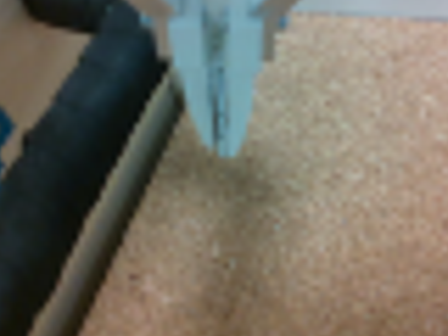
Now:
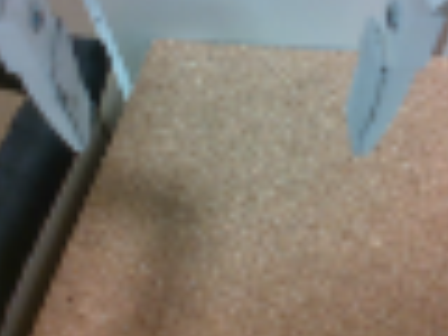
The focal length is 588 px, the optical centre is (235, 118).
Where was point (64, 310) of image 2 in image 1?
[126, 288]
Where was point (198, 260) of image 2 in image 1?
[274, 242]
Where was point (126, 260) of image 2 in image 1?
[194, 238]
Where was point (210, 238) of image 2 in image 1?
[288, 219]
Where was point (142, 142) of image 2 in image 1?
hidden
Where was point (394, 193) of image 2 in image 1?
out of view
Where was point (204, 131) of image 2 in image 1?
[284, 105]
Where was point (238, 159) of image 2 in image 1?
[321, 135]
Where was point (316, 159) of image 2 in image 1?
[413, 138]
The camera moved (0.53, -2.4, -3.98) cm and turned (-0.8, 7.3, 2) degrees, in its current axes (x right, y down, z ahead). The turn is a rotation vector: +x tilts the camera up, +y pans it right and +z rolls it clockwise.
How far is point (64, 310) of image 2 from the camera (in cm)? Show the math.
In image 1: (126, 288)
Lens distortion: small
Without the rotation = (126, 288) rotated by (0.8, -7.3, -2) degrees = (53, 290)
Shift in y = 290 - 310 = -20 px
Pixels from centre = 290 - 118 = 172 px
Depth = (focal length * move down - pixels from centre * move ahead) / shift = (588 * (-2.4) - 172 * (-3.98)) / (-20) = (-1411.2 - (-684.56)) / (-20) = -726.64 / (-20) = 36.3 cm
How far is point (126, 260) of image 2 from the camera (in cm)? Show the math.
In image 1: (194, 238)
Lens distortion: small
Without the rotation = (194, 238) rotated by (0.8, -7.3, -2) degrees = (122, 234)
Shift in y = 234 - 260 = -26 px
Pixels from centre = 234 - 118 = 116 px
Depth = (focal length * move down - pixels from centre * move ahead) / shift = (588 * (-2.4) - 116 * (-3.98)) / (-26) = (-1411.2 - (-461.68)) / (-26) = -949.52 / (-26) = 36.5 cm
